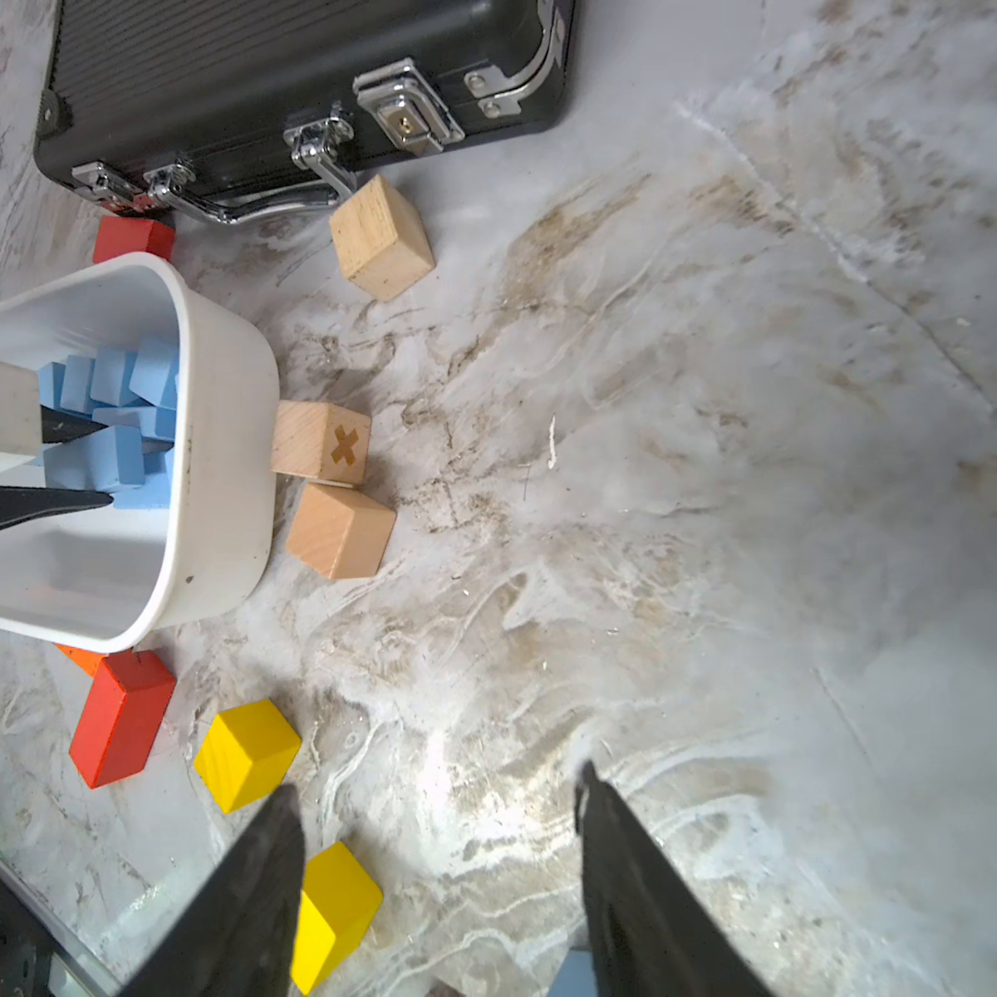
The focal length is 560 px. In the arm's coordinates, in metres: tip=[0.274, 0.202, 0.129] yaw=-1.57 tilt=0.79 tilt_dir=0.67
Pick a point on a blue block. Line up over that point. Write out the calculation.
Blue block: at (98, 462)
Spot straight below the gripper: (623, 694)
Gap right in the image ≈ -0.243 m
Gap up in the image ≈ 0.087 m
Image right, in the arm's axes = (cos(yaw), sin(yaw)) = (cos(-1.57), sin(-1.57)) = (0.001, -1.000)
Image up, in the arm's axes = (-sin(yaw), cos(yaw)) = (1.000, 0.001)
Move = gap right × image right + gap up × image up = -0.243 × (0.001, -1.000) + 0.087 × (1.000, 0.001) = (0.087, 0.243) m
Target = tip + move = (0.274, 0.202) + (0.087, 0.243) = (0.361, 0.445) m
Distance to move = √(0.087² + 0.243²) = 0.258 m
Lined up to begin with (within 0.02 m)? 0.258 ≥ 0.02, so no
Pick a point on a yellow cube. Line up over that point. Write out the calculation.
Yellow cube: at (252, 742)
Spot straight below the gripper: (623, 694)
Gap right in the image ≈ -0.154 m
Gap up in the image ≈ -0.032 m
Image right, in the arm's axes = (cos(yaw), sin(yaw)) = (cos(-1.57), sin(-1.57)) = (0.001, -1.000)
Image up, in the arm's axes = (-sin(yaw), cos(yaw)) = (1.000, 0.001)
Move = gap right × image right + gap up × image up = -0.154 × (0.001, -1.000) + (-0.032) × (1.000, 0.001) = (-0.032, 0.154) m
Target = tip + move = (0.274, 0.202) + (-0.032, 0.154) = (0.242, 0.356) m
Distance to move = √((-0.032)² + 0.154²) = 0.157 m
Lined up to begin with (within 0.02 m)? 0.157 ≥ 0.02, so no
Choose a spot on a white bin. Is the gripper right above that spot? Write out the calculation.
White bin: at (81, 579)
Spot straight below the gripper: (623, 694)
Gap right in the image ≈ -0.335 m
Gap up in the image ≈ 0.031 m
Image right, in the arm's axes = (cos(yaw), sin(yaw)) = (cos(-1.57), sin(-1.57)) = (0.001, -1.000)
Image up, in the arm's axes = (-sin(yaw), cos(yaw)) = (1.000, 0.001)
Move = gap right × image right + gap up × image up = -0.335 × (0.001, -1.000) + 0.031 × (1.000, 0.001) = (0.031, 0.335) m
Target = tip + move = (0.274, 0.202) + (0.031, 0.335) = (0.305, 0.537) m
Distance to move = √(0.031² + 0.335²) = 0.336 m
Lined up (within 0.02 m)? 0.336 ≥ 0.02, so no
